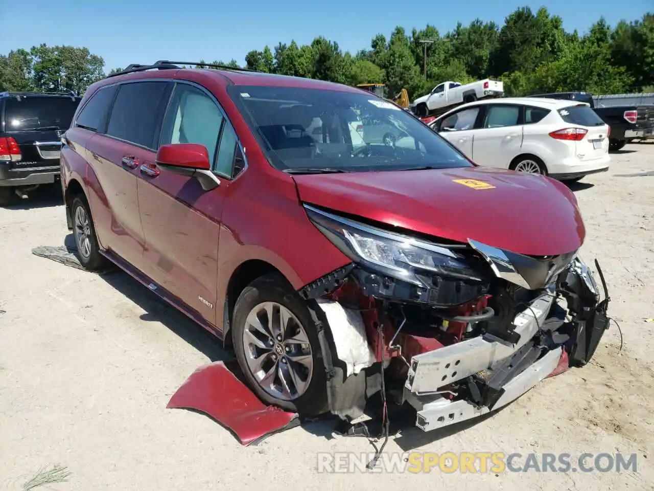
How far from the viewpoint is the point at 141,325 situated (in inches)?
172

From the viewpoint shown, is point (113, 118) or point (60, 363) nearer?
point (60, 363)

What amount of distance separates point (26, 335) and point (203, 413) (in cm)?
200

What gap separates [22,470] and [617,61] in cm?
5720

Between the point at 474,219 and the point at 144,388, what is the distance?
2322mm

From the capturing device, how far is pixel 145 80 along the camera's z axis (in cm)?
443

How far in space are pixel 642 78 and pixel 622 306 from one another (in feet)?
169

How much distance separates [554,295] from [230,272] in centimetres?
191

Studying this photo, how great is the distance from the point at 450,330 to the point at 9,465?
2.32 m

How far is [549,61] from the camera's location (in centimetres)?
6359

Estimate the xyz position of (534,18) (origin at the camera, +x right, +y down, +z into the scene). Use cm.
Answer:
(3004, -3285, 7662)

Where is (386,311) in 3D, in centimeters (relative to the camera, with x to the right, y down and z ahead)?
(29, 33, 262)

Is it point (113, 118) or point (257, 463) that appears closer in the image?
point (257, 463)

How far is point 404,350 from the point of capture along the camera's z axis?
2648mm

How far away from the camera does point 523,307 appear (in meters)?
2.86

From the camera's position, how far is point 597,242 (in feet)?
21.2

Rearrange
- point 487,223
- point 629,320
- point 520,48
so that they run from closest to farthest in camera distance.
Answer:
point 487,223, point 629,320, point 520,48

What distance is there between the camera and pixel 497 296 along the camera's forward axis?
8.63ft

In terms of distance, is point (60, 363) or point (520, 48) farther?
point (520, 48)

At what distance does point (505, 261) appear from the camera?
2463 millimetres

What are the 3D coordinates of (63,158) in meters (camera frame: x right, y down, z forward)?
(-2.88, -0.95, 5.78)

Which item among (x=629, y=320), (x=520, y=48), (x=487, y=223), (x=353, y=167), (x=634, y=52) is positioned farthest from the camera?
(x=520, y=48)

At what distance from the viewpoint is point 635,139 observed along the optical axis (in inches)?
762
